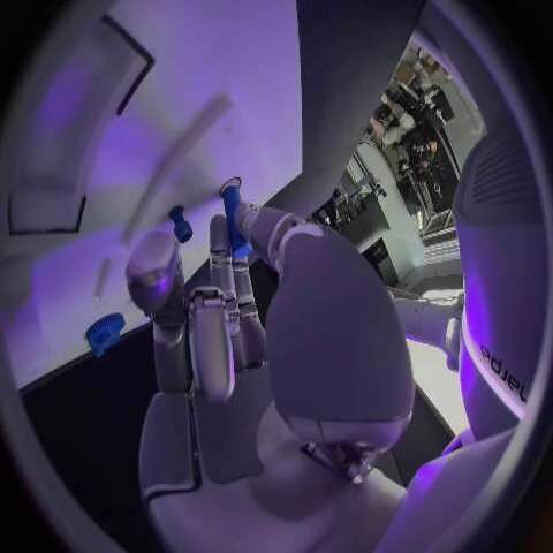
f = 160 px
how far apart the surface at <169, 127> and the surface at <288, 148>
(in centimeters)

11.7 cm

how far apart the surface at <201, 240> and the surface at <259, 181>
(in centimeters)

8.8 cm

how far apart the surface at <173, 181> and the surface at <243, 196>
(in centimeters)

8.8 cm

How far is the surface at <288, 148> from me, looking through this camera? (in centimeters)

13.6 cm

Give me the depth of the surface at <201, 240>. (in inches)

6.8 in

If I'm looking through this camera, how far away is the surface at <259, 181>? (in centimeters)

15.5 cm

